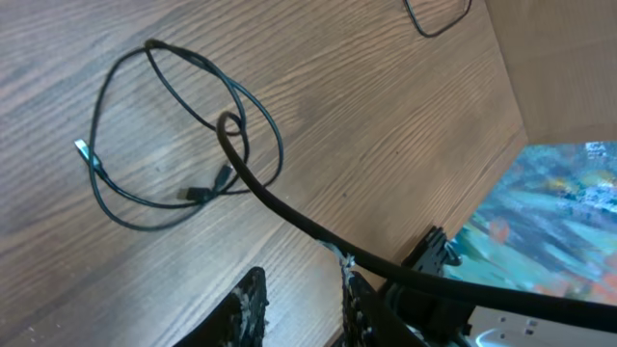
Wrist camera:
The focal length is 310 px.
Q1. Depth reading at the point at (344, 119) (millimetres)? No need to be exact.
A1. From the viewpoint of this photo, the point at (344, 119) is 475 millimetres away.

Q2. depth check: the point at (487, 40) beyond the point at (318, 314)? Return a boolean.
A2. True

Q3. Next: depth of the point at (520, 151) minus depth of the point at (215, 257). I need it in millimetres. No need to be exact.
A3. In this image, the point at (520, 151) is behind the point at (215, 257) by roughly 373 millimetres.

Q4. Out of the point at (573, 85) and the point at (525, 268), which one is the farther away?
A4. Comparing the point at (573, 85) with the point at (525, 268), the object at greater depth is the point at (525, 268).

Q5. Distance between the point at (573, 85) and the point at (215, 257) please
I need it in millimetres. No need to be exact.
A5. Measured point to point, the point at (573, 85) and the point at (215, 257) are 765 millimetres apart.

